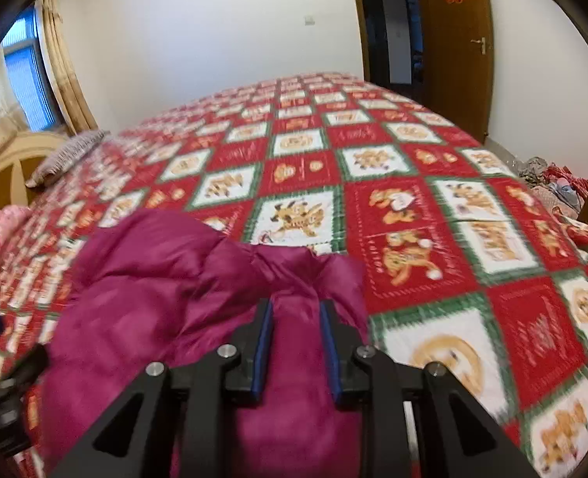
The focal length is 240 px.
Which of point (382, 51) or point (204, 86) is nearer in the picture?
point (204, 86)

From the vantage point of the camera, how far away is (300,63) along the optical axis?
1.533 meters

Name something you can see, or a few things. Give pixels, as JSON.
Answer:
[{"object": "jacket", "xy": [175, 276]}]

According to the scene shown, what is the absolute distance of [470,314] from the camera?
0.119 metres

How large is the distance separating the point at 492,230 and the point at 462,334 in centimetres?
11.2

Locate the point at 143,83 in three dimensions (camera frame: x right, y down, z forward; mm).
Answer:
(-1216, -1278, 1352)

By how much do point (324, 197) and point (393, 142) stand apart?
0.523 feet

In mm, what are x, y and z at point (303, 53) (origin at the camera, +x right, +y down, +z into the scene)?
(80, -1464, 1480)

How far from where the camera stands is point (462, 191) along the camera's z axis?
204 millimetres

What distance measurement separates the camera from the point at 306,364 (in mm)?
86

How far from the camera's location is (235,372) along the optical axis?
0.067m

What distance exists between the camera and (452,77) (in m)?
1.371

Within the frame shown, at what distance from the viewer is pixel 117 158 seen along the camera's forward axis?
555 mm

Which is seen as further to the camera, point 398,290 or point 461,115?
point 461,115

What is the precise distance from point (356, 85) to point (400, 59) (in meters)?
3.217

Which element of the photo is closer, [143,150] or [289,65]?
[143,150]

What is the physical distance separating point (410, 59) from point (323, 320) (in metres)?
4.041

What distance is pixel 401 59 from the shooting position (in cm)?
254.1
